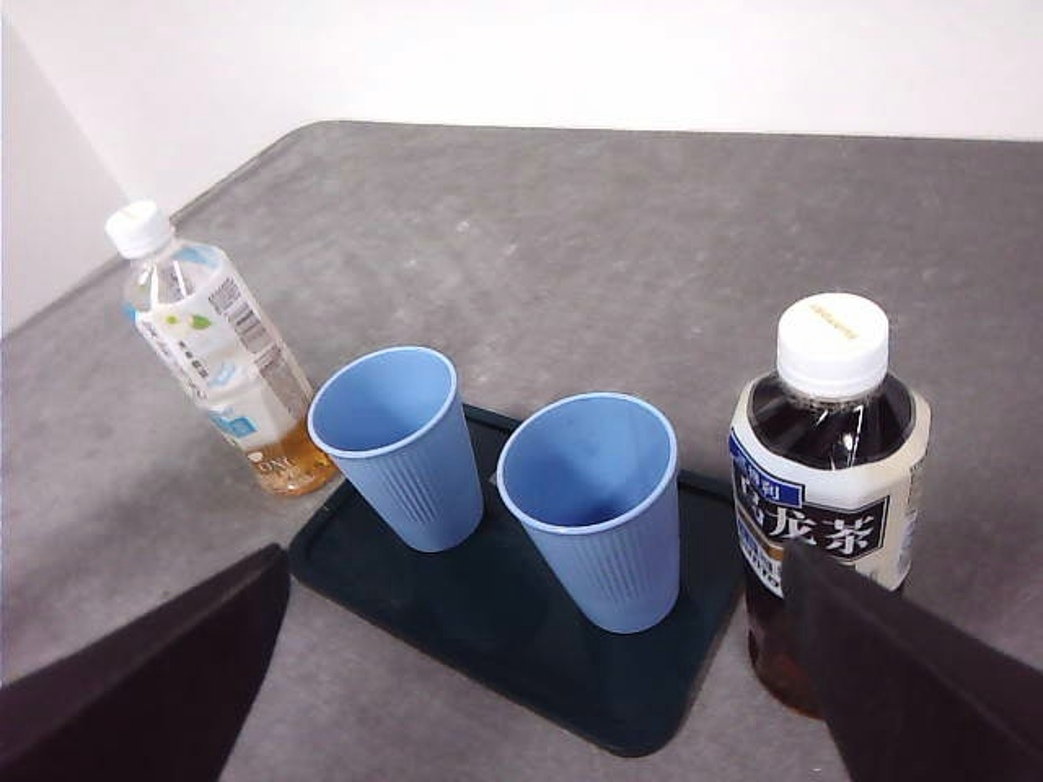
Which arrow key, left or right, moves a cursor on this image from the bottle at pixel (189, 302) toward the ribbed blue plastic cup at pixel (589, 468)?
right
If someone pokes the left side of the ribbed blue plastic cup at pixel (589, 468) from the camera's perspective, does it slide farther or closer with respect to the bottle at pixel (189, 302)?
farther
